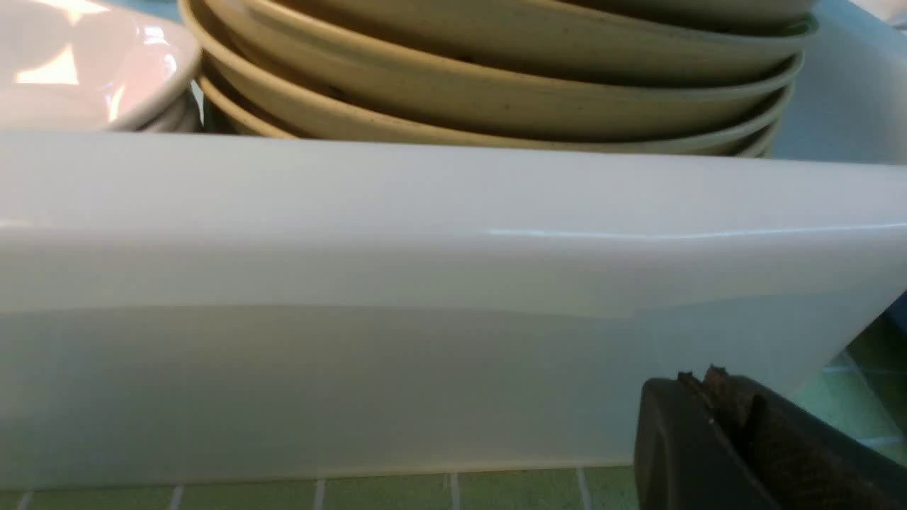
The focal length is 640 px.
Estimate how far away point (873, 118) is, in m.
0.223
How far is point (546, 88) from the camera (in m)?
0.177
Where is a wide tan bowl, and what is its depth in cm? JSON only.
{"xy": [546, 37], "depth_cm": 17.2}
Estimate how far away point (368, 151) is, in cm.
14.3
